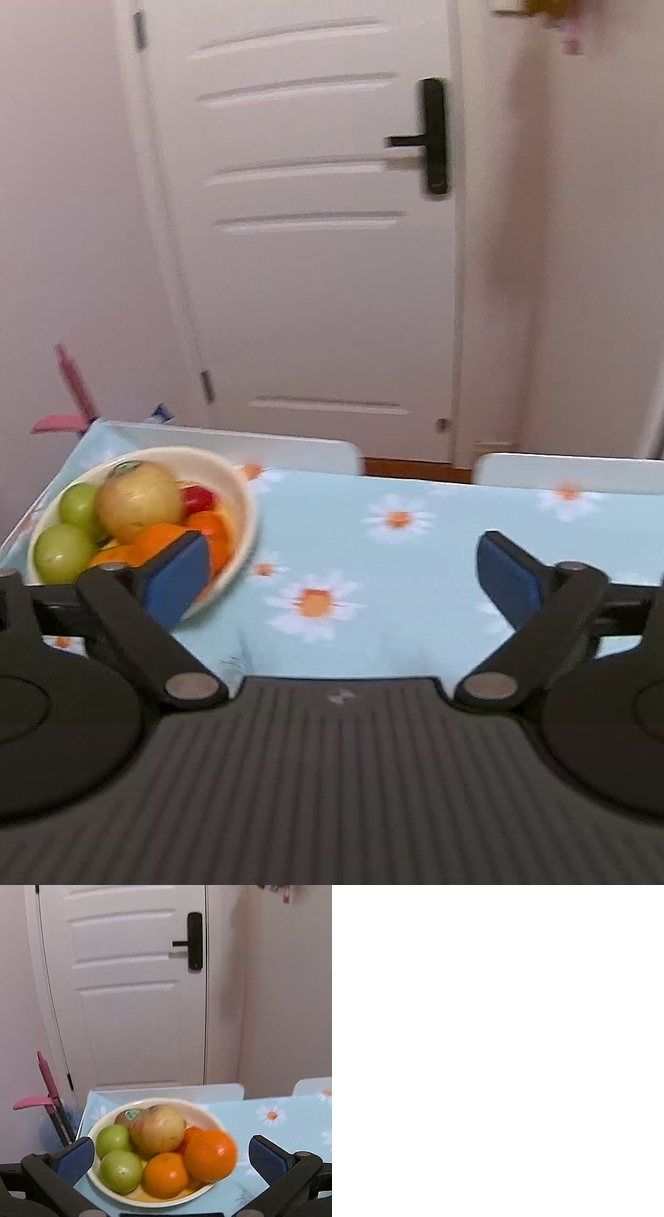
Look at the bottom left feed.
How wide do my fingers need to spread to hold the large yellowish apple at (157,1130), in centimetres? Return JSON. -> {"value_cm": 7.6}
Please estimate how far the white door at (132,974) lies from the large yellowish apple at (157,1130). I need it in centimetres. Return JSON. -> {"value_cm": 101.9}
